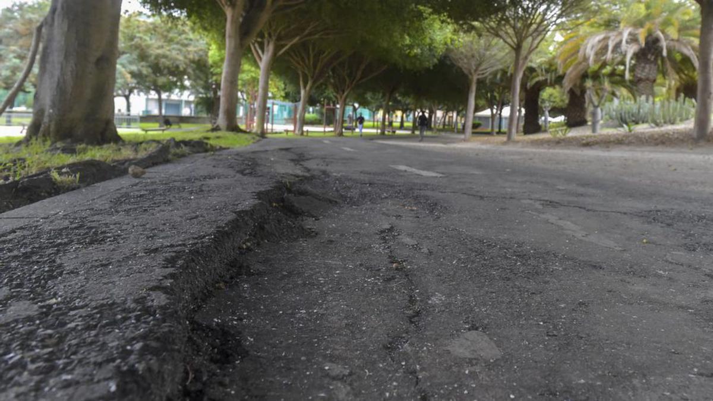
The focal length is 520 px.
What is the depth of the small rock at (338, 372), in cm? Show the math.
Edge pixels: (323, 368), (350, 374)
Real size ≈ 9.0 cm
Apparent size = √((350 − 323)² + (374 − 368)²) = 28 px
Distance = focal length × real size / apparent size = 520 × 9.0 / 28 = 167.1 cm
